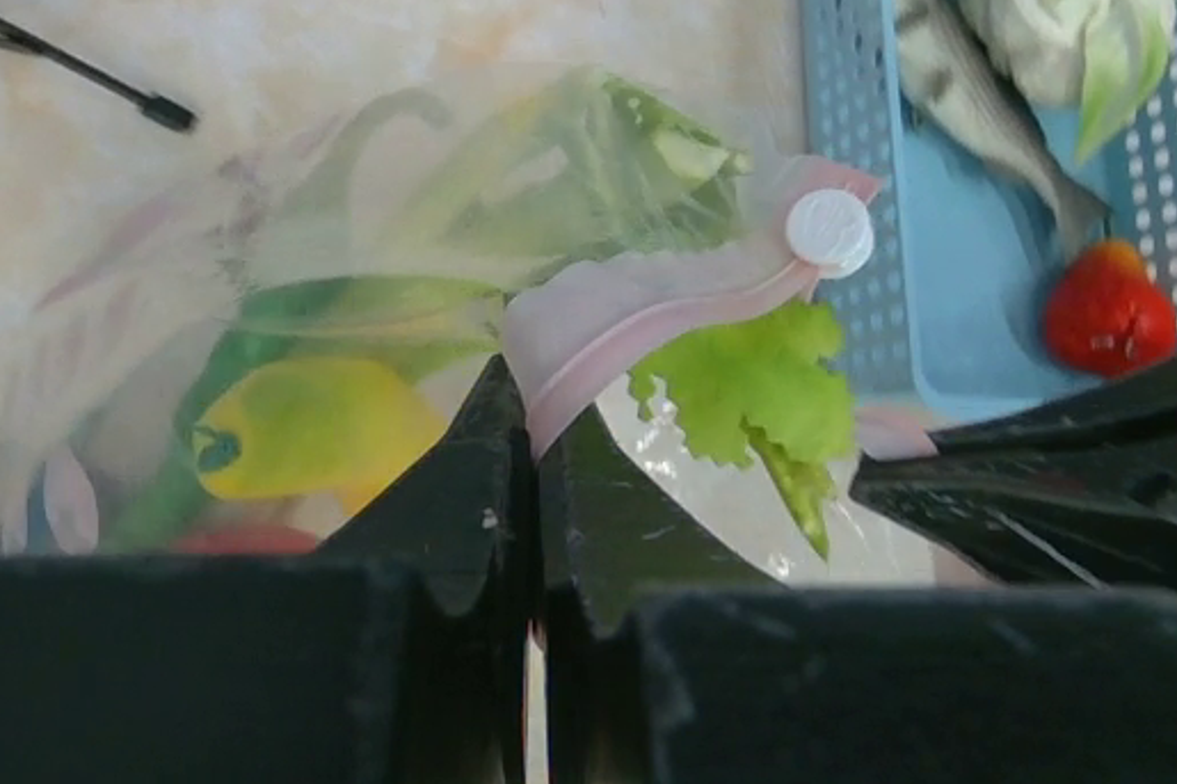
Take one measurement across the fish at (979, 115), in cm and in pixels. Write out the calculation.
Real span ≈ 3.9 cm
Endpoints: (950, 139), (1008, 94)
Span in pixels = sqrt((1008 - 950)^2 + (139 - 94)^2) = 73 px
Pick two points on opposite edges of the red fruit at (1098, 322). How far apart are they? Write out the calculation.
Real span ≈ 6.3 cm
Endpoints: (1047, 356), (1156, 284)
Span in pixels = sqrt((1156 - 1047)^2 + (356 - 284)^2) = 131 px
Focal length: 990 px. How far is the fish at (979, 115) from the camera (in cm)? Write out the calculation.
Depth = focal length * real span / span in pixels = 990 * 3.9 / 73 = 52.9 cm
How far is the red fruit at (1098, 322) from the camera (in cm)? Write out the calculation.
Depth = focal length * real span / span in pixels = 990 * 6.3 / 131 = 47.6 cm
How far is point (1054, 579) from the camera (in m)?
0.238
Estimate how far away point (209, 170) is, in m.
0.429
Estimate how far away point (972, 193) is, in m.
0.534
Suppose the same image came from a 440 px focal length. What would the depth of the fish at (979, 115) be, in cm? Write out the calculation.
Depth = focal length * real span / span in pixels = 440 * 3.9 / 73 = 23.5 cm
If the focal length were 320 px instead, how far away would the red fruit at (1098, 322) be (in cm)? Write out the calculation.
Depth = focal length * real span / span in pixels = 320 * 6.3 / 131 = 15.4 cm
